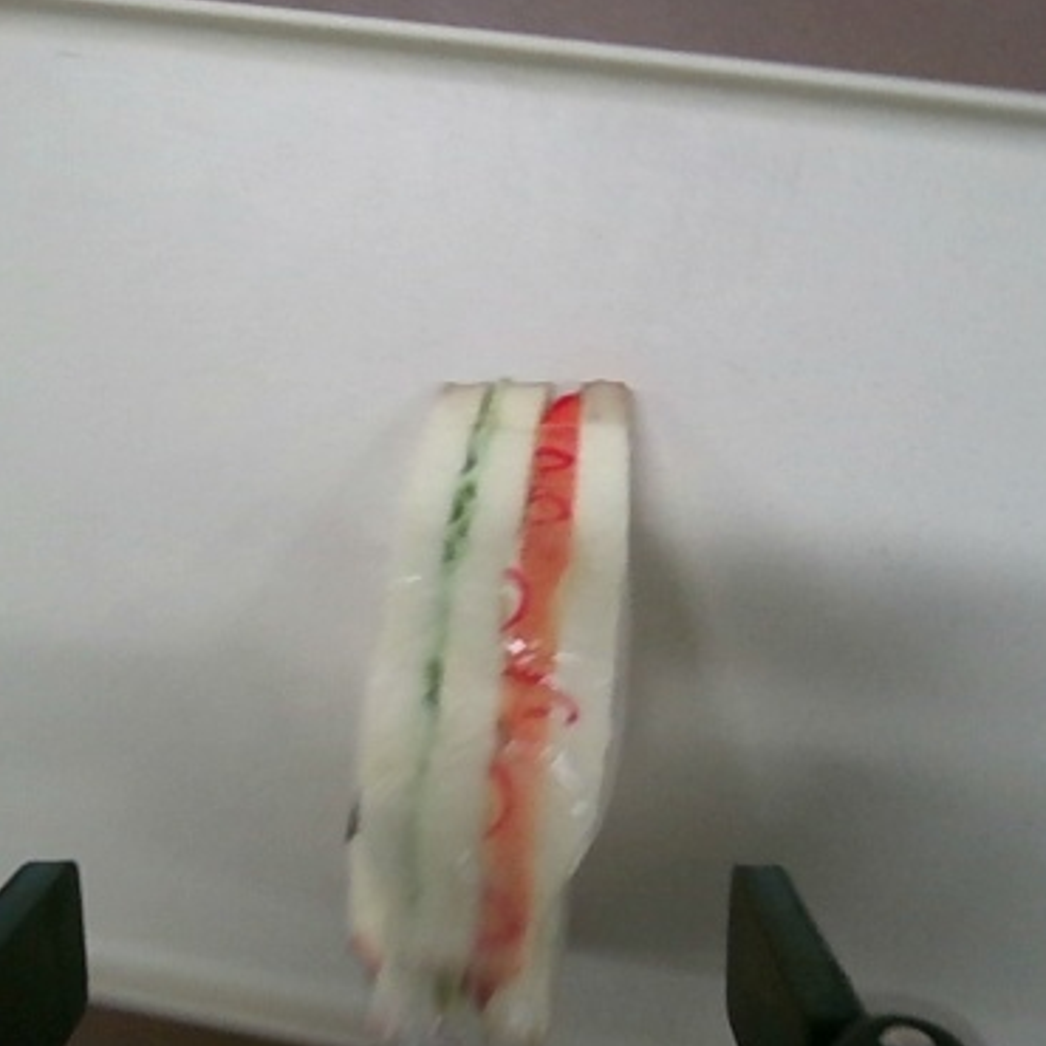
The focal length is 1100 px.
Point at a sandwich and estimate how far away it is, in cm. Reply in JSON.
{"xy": [493, 713], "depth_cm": 21.1}
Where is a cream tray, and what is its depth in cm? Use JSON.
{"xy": [91, 402], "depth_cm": 28.5}
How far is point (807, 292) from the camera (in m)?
0.257
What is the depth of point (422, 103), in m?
0.260
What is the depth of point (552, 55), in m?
0.253
